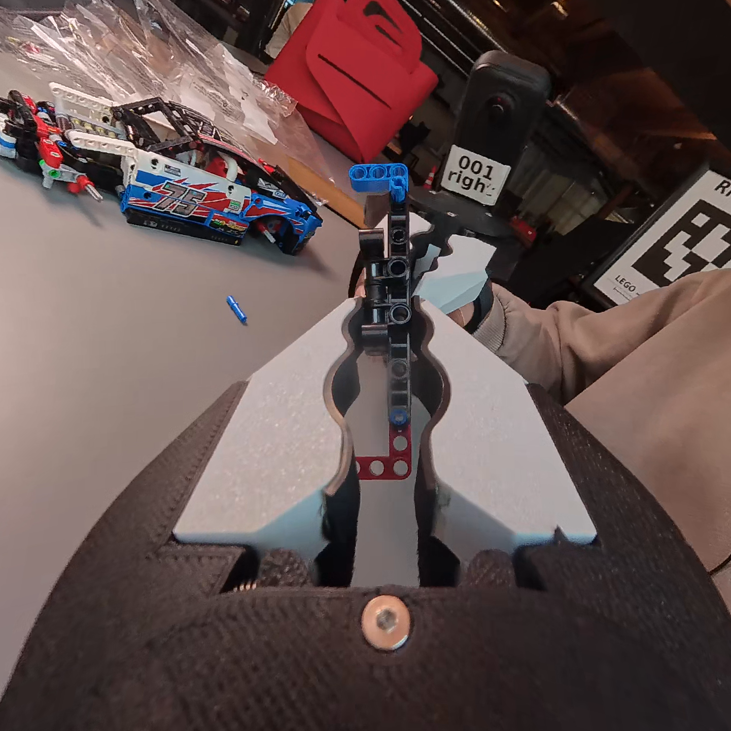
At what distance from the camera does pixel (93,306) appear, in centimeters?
23.4 centimeters.
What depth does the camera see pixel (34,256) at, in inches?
9.3 inches.
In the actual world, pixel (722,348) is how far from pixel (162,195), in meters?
0.438 meters.
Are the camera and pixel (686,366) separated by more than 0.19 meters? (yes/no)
Yes.
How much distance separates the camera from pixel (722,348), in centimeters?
28.6 centimeters.
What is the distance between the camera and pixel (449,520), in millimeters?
71 millimeters.
